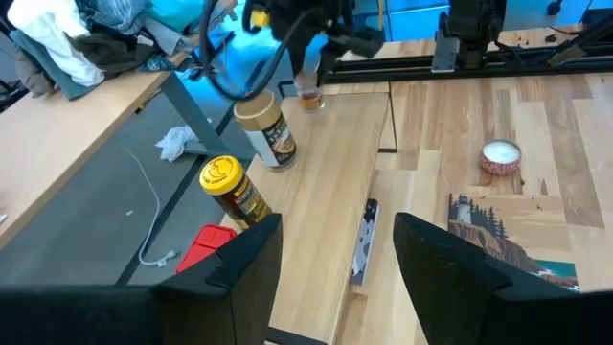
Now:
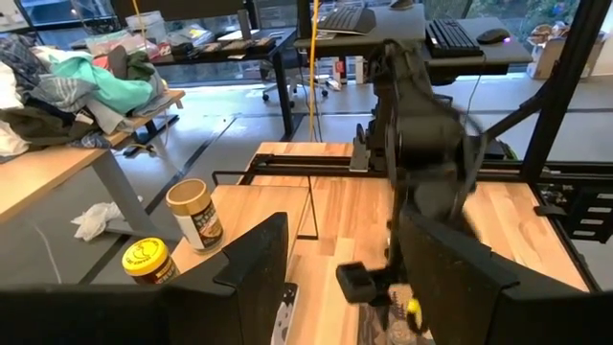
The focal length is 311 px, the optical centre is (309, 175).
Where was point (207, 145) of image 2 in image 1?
[266, 60]
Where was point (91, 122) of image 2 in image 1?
[152, 43]
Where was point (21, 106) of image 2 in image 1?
[88, 34]
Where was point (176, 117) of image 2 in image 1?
[232, 33]
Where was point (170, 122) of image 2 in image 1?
[226, 40]
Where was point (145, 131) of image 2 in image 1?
[203, 52]
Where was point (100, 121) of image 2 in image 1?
[159, 42]
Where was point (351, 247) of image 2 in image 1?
[436, 161]
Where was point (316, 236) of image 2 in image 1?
[395, 149]
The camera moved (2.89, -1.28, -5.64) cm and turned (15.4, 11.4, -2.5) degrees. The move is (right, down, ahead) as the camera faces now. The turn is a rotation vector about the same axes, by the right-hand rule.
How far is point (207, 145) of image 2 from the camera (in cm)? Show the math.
In image 1: (266, 60)
Lens distortion: small
With the camera's turn undone = (266, 60) rotated by (-15.4, -11.4, 2.5) degrees = (208, 142)
Parallax in y = 142 - 145 = -3 px, too small to triangulate
Estimated depth ≈ 255.9 cm
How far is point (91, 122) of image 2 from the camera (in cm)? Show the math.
In image 1: (152, 43)
Lens distortion: small
With the camera's turn undone = (152, 43) rotated by (-15.4, -11.4, 2.5) degrees = (87, 115)
Parallax in y = 115 - 122 = -7 px, too small to triangulate
Estimated depth ≈ 106.8 cm
